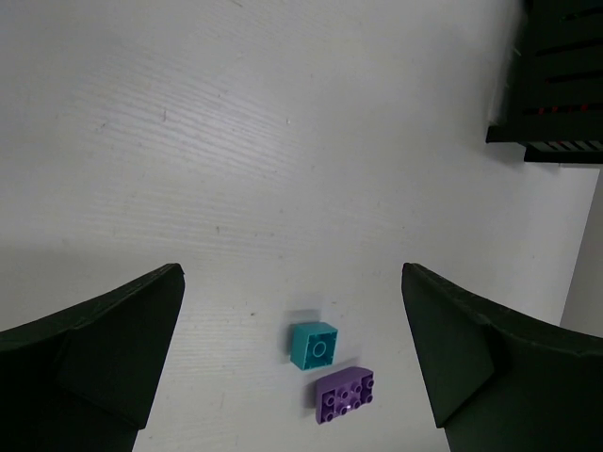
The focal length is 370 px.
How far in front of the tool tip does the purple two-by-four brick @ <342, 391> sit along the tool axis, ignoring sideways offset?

0.5 inches

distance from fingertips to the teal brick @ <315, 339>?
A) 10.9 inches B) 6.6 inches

B

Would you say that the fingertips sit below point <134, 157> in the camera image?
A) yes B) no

A

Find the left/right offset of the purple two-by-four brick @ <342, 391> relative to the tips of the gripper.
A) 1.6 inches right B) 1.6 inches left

A

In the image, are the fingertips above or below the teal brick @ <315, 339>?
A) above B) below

A

